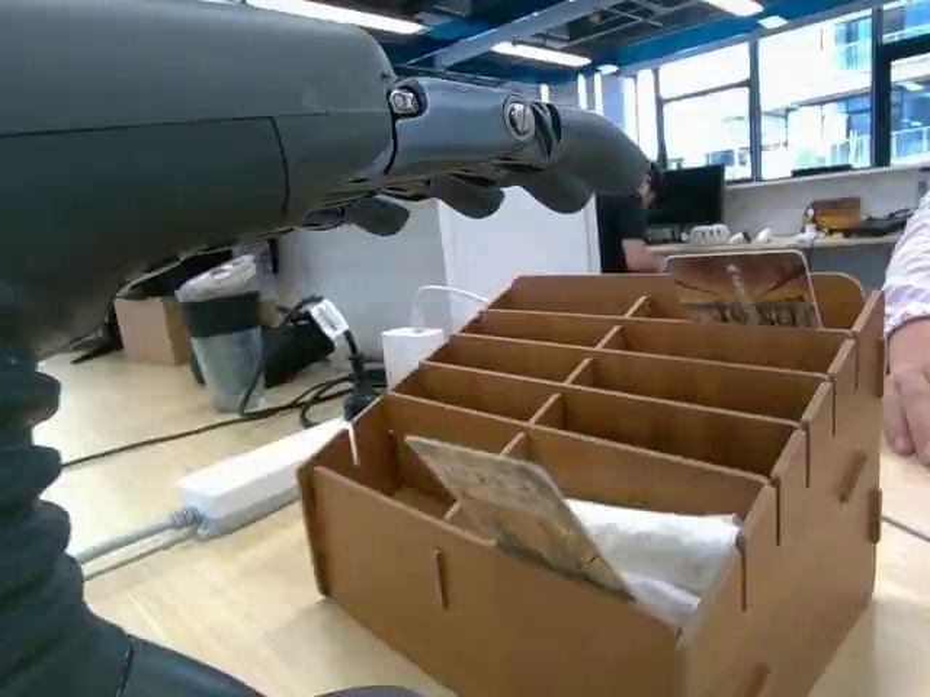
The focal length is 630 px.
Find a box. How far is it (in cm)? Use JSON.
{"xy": [683, 417], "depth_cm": 21.6}
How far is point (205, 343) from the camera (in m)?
0.670
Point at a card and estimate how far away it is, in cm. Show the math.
Position in the image: (740, 286)
Endpoints: (676, 288), (811, 288)
Span in pixels = 811 - 676 = 135 px
True span ≈ 4.9 cm
Distance = focal length · true span / span in pixels = 630 · 4.9 / 135 = 22.9 cm
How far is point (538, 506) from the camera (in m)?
0.153
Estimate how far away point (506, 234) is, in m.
0.559
